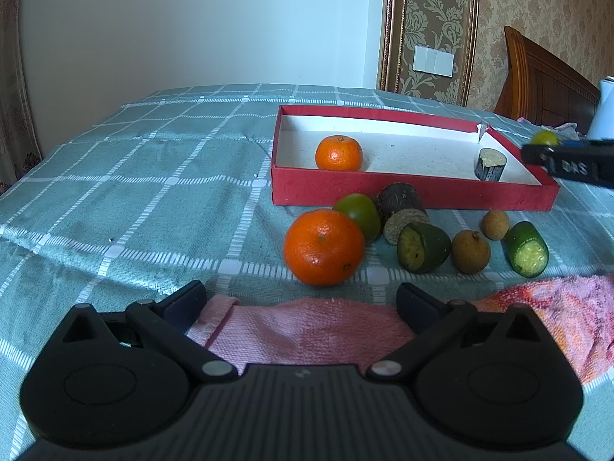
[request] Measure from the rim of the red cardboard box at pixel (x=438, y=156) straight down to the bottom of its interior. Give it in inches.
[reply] 1.2 inches
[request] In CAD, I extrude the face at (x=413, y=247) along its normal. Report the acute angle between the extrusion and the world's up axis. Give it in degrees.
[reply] 65 degrees
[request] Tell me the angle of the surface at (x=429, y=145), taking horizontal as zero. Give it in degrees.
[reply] 3 degrees
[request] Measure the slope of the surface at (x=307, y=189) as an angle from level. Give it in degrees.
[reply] 86 degrees
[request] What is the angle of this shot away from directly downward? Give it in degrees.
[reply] 51 degrees
